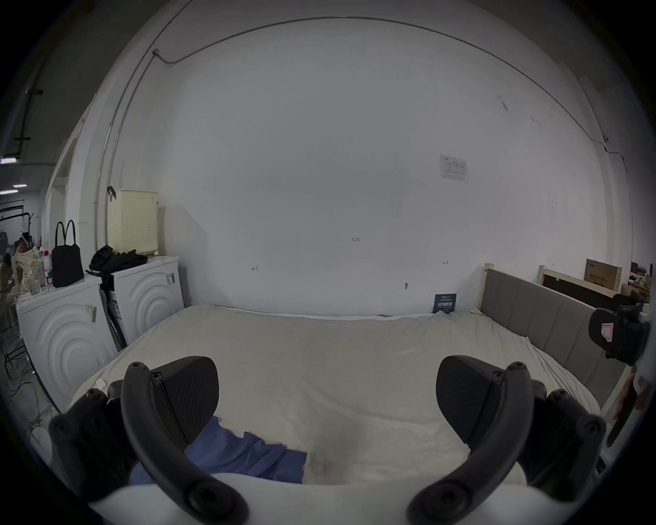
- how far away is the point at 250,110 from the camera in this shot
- 1040mm
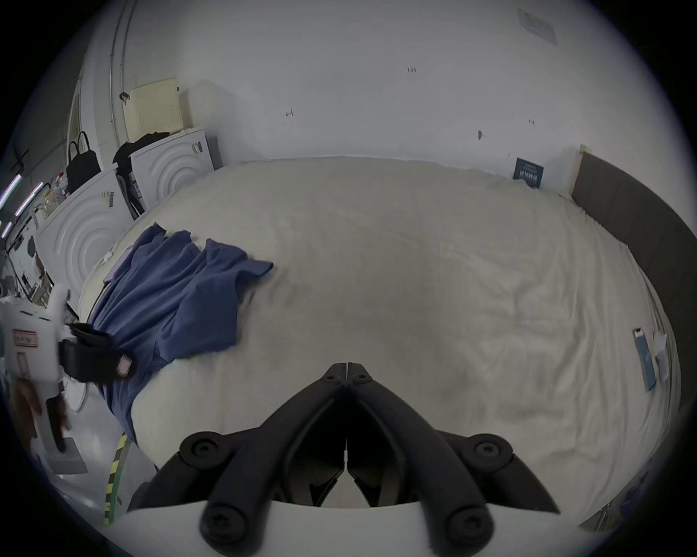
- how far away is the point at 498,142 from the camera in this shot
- 666mm
